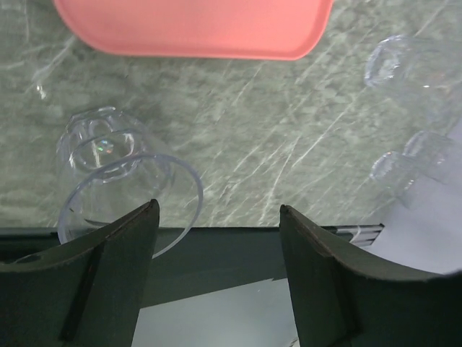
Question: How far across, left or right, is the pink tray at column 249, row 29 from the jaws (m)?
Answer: 0.020 metres right.

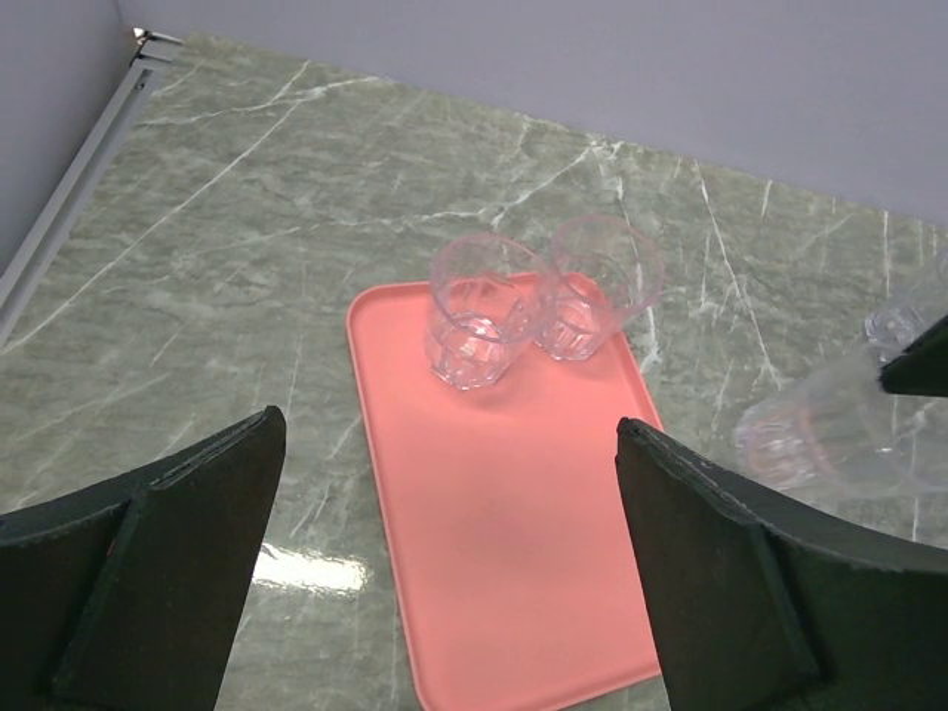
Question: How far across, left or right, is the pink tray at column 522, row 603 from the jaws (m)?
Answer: 0.038 metres right.

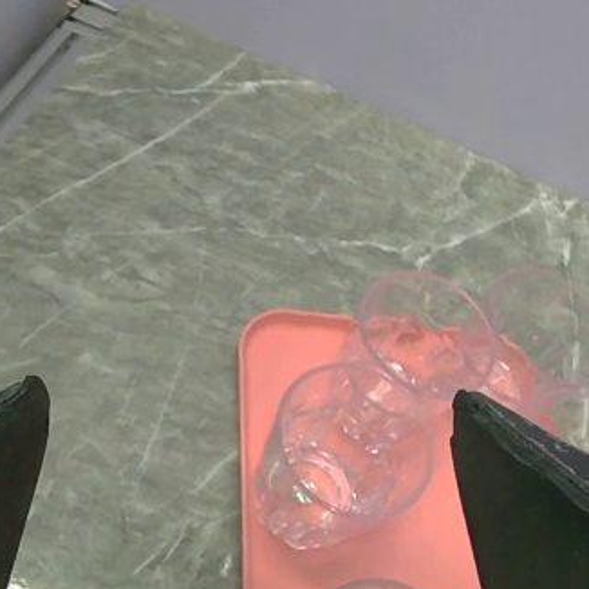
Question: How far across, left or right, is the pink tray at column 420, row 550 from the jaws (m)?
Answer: 0.092 metres right.

